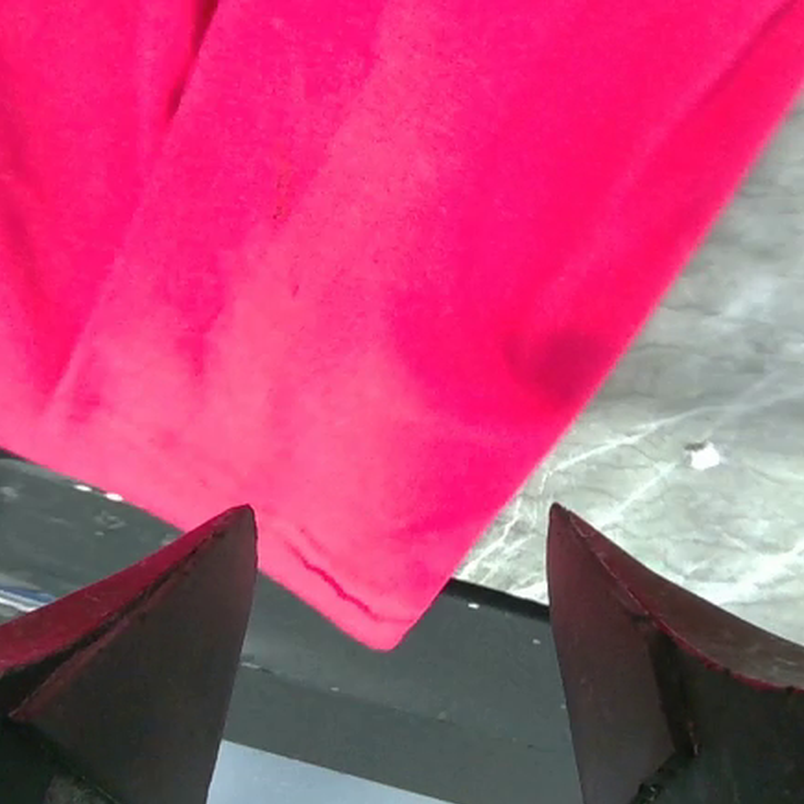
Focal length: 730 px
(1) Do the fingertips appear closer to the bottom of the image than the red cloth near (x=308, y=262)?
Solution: yes
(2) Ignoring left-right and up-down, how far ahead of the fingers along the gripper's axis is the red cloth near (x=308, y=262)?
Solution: 3.1 in
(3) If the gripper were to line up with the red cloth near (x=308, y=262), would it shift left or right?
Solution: left
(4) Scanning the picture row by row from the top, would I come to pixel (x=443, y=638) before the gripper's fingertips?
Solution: no
